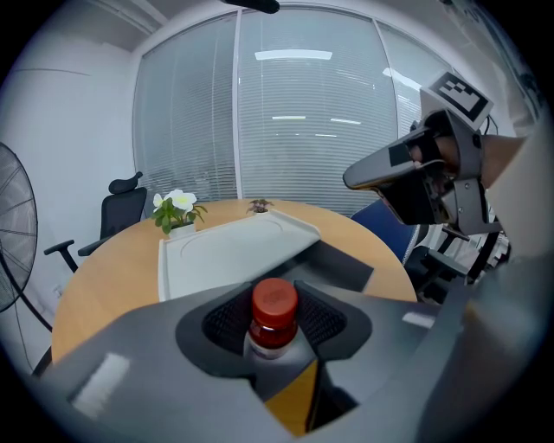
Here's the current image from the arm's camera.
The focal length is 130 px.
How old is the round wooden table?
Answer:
I can't tell the table's age from this photo.
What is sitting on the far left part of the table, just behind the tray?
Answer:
It is a potted plant with white flowers and green leaves.
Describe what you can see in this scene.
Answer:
A gripper in the foreground holds a small bottle with a red cap, in front of a round wooden table with a white tray and a potted plant on it. On the right, a hand holds another gripper-like device with a black-and-white marker on it. Behind the table are office chairs and large windows or glass panels with blinds.
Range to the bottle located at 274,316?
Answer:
Looking through the camera, the bottle located at 274,316 is about 7.4 centimetres away.
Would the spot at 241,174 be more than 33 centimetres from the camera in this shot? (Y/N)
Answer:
Y
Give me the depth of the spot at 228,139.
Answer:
The range from the camera to the spot at 228,139 is 75.1 centimetres.
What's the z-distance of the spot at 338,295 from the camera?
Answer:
Seen from the camera, the spot at 338,295 lies at a depth of 6.9 centimetres.
